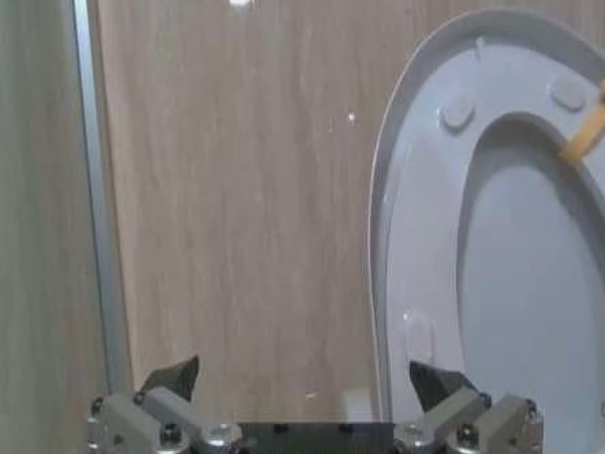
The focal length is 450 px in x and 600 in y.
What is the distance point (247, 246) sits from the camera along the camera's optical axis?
83.4 centimetres

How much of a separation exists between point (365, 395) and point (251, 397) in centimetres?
21.8

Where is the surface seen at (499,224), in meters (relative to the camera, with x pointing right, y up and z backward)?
(0.248, 0.002, -0.566)

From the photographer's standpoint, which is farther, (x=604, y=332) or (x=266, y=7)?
(x=266, y=7)

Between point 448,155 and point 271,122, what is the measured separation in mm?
383

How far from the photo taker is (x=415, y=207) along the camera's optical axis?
0.523 metres

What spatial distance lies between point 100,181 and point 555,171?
28.17 inches

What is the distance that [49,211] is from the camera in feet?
2.248

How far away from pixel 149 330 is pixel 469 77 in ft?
2.088

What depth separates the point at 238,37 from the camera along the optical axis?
0.825 metres

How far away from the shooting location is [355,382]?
85.5cm

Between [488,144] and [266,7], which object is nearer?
[488,144]

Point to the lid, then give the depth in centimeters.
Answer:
[530,281], 56.2 centimeters

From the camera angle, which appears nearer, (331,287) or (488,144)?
(488,144)

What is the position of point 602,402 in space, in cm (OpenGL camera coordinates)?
(37.4, -16.4, -55.9)

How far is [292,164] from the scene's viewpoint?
0.832m

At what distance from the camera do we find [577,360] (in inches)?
22.00

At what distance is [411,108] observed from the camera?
1.843 ft
